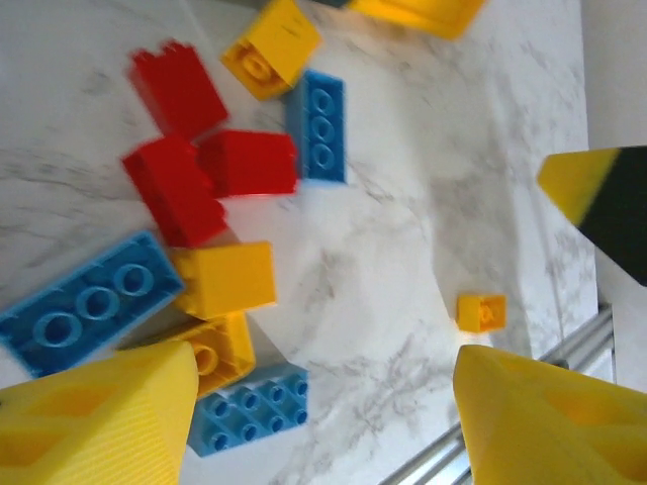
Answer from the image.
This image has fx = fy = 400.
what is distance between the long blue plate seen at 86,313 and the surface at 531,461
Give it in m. 0.156 meters
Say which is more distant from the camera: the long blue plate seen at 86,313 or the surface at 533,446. The long blue plate seen at 86,313
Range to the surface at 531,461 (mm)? 62 millimeters
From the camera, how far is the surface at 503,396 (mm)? 70 millimeters
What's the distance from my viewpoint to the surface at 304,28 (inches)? 8.3 inches
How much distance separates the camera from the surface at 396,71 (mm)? 305 millimeters
